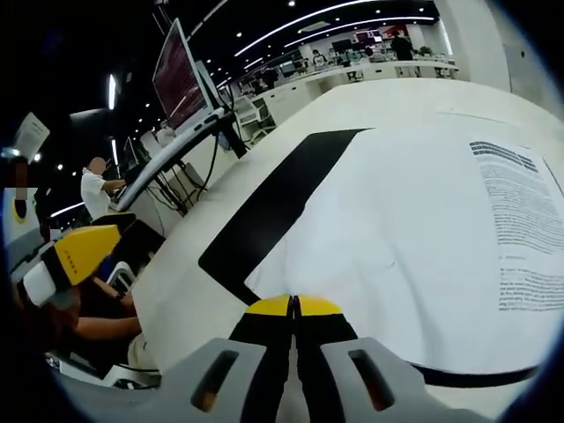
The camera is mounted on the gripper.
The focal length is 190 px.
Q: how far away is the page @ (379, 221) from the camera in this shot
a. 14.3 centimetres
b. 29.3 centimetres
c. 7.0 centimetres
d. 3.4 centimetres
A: a
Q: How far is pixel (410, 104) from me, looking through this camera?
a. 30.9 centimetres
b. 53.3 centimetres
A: a
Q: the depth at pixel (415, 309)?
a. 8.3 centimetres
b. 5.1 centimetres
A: a
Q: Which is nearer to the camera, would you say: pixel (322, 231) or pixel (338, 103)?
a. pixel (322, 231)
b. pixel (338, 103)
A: a
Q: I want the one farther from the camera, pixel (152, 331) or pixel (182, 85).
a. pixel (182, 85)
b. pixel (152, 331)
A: a
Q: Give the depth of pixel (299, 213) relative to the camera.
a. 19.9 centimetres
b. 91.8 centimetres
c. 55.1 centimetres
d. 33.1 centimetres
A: a
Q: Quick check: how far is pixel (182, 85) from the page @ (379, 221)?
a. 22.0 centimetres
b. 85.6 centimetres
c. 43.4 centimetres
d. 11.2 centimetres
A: c
